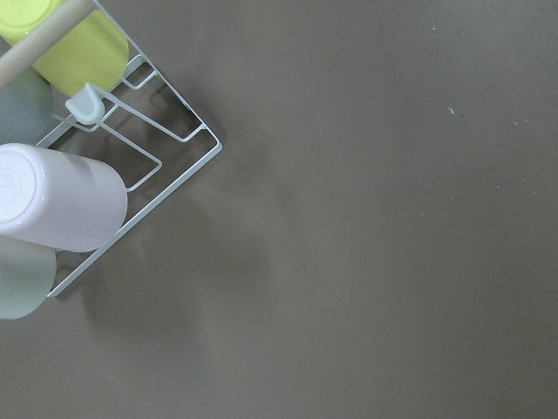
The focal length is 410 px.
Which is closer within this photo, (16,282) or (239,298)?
(16,282)

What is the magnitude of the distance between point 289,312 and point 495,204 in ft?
0.708

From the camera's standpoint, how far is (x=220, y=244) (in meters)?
0.394

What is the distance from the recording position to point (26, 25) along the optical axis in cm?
26.2

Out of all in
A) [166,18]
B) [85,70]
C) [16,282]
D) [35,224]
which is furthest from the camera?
[166,18]

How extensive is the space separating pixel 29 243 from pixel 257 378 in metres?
0.222

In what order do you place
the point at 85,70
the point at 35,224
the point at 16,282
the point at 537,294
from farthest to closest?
the point at 537,294 → the point at 85,70 → the point at 16,282 → the point at 35,224

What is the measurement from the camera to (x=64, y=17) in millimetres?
248

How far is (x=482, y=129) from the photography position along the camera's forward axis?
387mm

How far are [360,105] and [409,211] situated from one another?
115mm

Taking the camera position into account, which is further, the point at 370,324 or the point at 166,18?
the point at 166,18

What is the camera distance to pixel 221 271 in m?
0.390

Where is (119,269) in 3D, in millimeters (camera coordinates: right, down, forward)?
(-157, 56, 399)

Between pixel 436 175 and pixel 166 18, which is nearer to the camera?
pixel 436 175

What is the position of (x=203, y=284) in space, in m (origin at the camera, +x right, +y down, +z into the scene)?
(-0.073, 0.069, 0.390)

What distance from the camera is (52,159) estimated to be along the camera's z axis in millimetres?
259

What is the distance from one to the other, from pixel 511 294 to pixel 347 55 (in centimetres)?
27.5

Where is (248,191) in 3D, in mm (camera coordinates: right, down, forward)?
(-31, -20, 399)

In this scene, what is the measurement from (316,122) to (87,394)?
34.2 cm

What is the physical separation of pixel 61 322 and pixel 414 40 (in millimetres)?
447

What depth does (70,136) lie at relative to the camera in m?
0.422

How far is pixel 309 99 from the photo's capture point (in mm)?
406

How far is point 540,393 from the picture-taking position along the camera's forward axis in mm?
350
